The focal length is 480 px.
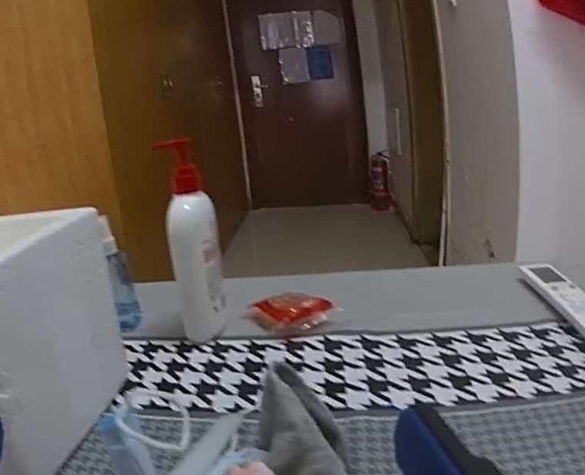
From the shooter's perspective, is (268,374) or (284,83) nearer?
(268,374)

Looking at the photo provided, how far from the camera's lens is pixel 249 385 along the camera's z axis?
1.267 ft

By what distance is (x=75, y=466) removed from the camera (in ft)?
0.940

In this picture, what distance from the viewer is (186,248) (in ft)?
1.420

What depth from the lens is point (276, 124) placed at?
12.735ft

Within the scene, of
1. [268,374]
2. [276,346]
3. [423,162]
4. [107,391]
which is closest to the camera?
[268,374]

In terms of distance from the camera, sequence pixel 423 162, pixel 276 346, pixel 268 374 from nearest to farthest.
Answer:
pixel 268 374, pixel 276 346, pixel 423 162

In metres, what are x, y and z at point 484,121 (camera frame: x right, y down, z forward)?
(0.686, -0.404, 1.538)

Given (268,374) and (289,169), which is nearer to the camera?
(268,374)

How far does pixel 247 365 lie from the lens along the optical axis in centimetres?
41.8

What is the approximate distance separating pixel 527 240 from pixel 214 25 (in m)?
2.749

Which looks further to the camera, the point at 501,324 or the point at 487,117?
the point at 487,117

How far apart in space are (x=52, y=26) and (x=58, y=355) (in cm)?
143.7

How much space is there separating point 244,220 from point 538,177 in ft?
8.864

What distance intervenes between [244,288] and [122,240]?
1.085m

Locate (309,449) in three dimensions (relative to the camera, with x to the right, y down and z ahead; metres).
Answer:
(0.014, 0.120, 0.253)

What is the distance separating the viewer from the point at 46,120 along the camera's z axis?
1.423m

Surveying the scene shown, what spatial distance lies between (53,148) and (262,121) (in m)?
2.575

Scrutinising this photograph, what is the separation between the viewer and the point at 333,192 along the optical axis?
402.6 cm

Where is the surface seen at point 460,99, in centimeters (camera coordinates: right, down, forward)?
(69.6, -55.6, 179.2)

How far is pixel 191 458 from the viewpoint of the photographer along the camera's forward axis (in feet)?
0.950

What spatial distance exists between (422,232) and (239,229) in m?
1.360

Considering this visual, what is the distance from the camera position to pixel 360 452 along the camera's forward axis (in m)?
0.302
